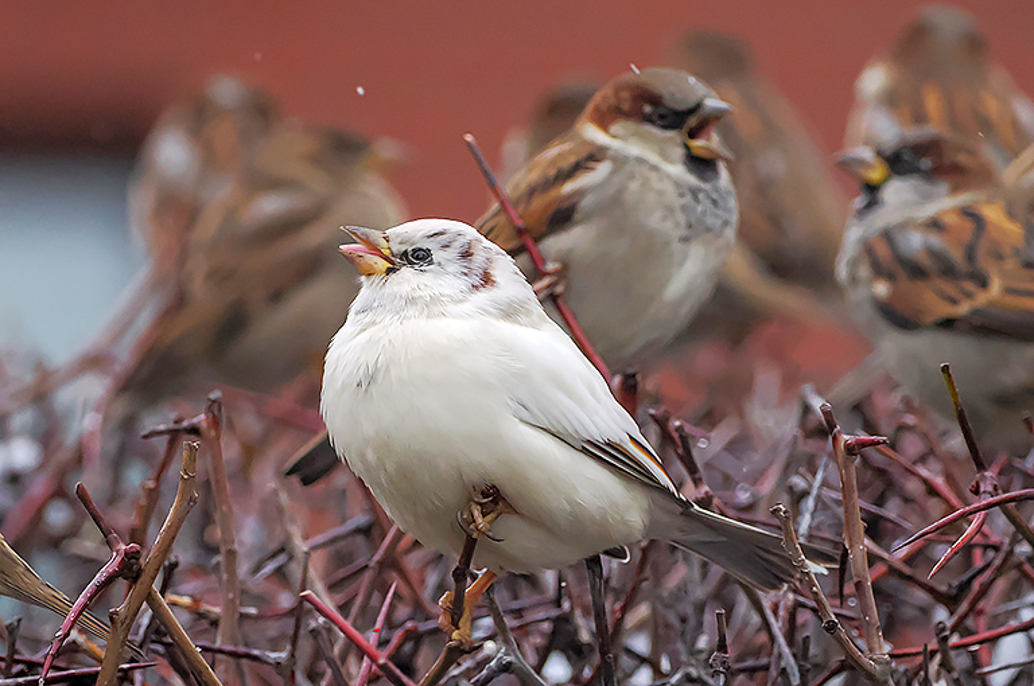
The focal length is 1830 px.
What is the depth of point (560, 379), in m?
0.453
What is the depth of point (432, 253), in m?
0.471
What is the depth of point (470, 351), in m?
0.447
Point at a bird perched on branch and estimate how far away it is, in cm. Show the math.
Pixel: (498, 417)
Edge pixels: (341, 248), (773, 587)
Apparent size = √((773 − 341)² + (587 − 248)²) = 549 px
Real size ≈ 13.5 cm
Depth = focal length × real size / apparent size = 1830 × 13.5 / 549 = 45.0 cm
